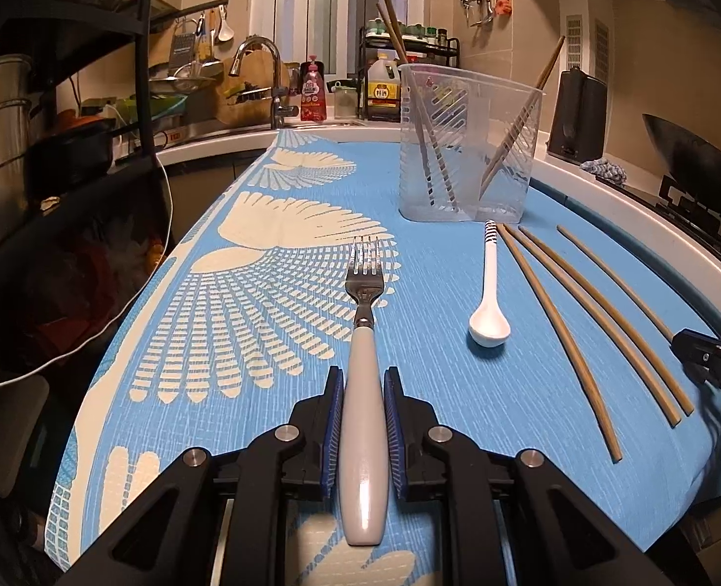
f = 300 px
true distance the spot at x=565, y=393 to the spot at x=207, y=150: 80.6 cm.
sensor-to-spot at x=355, y=413 distance: 10.4 cm.
far object the spot at x=565, y=393 vs the spot at x=574, y=254: The spot at x=574, y=254.
camera depth of the spot at x=207, y=150: 62.4 cm.
the spot at x=574, y=254 / the spot at x=355, y=413 distance: 27.1 cm.
